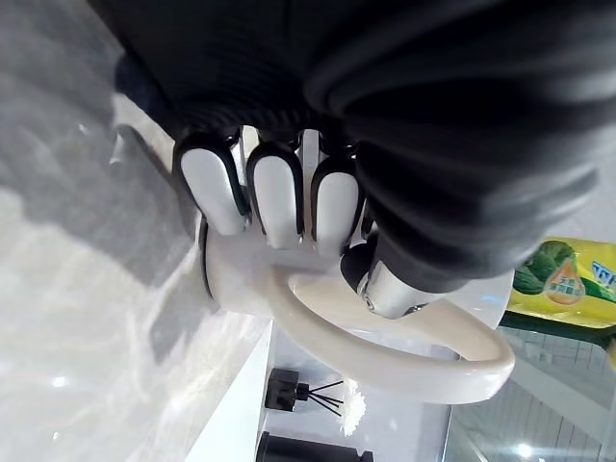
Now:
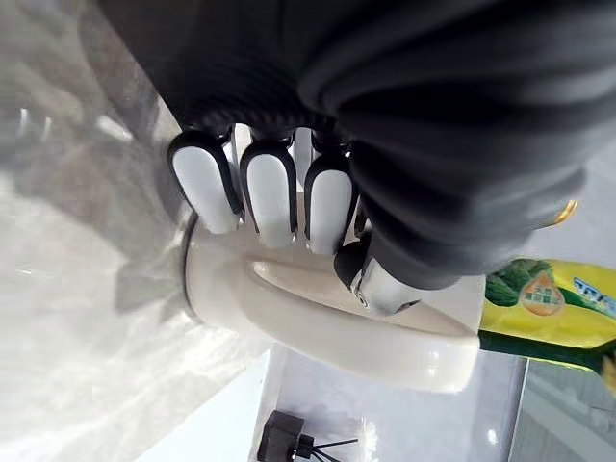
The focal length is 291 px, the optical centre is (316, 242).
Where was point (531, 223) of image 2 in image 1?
on the gripper
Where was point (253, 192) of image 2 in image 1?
moved
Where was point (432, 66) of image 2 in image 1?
on the gripper
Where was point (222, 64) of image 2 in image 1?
on the gripper
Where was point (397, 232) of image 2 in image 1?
on the gripper
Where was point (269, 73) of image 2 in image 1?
on the gripper
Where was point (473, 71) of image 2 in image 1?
on the gripper
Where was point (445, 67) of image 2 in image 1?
on the gripper
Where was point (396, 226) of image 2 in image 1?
on the gripper
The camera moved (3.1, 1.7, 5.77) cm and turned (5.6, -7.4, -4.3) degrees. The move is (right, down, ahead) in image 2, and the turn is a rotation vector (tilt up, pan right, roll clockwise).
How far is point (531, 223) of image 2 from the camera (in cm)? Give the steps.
Same point in image 1: it moves with the camera, so can't triangulate
Depth ≈ 6.0 cm
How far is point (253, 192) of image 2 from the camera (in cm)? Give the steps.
Same point in image 1: it moved, so can't triangulate
Depth ≈ 9.5 cm
